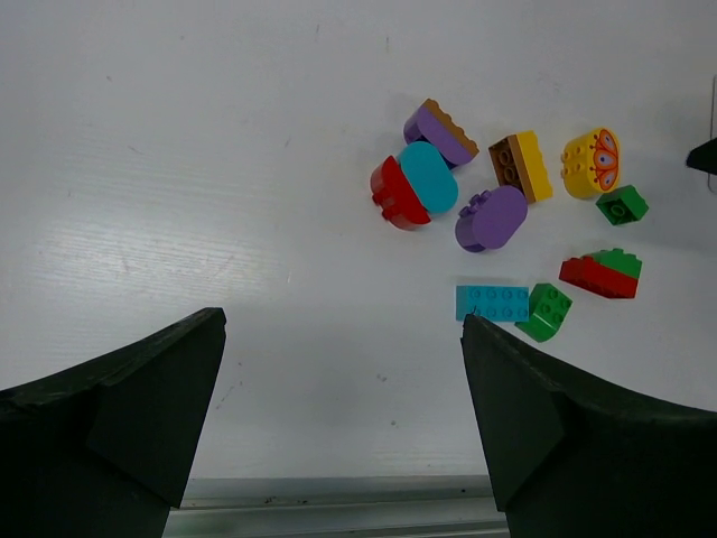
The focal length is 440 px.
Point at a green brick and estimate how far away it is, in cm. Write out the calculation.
Position in the image: (549, 305)
Opposite edges: (532, 337), (556, 289)
Span in pixels = √((556 − 532)² + (337 − 289)²) = 54 px
Actual span ≈ 5.0 cm
Distance = focal length × actual span / span in pixels = 440 × 5.0 / 54 = 40.7 cm
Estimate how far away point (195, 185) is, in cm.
34.2
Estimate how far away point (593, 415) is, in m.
0.066
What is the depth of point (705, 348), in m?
0.474
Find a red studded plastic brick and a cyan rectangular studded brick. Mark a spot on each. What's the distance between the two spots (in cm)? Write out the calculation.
Red studded plastic brick: at (584, 271), depth ≈ 40.2 cm
Cyan rectangular studded brick: at (499, 303), depth ≈ 38.7 cm
Gap in the image plane ≈ 8.8 cm
Depth gap = 40.2 − 38.7 = 1.5 cm
Straight-line distance = √(gap in the image plane² + depth gap²) = √(8.8² + 1.5²) = 8.9 cm
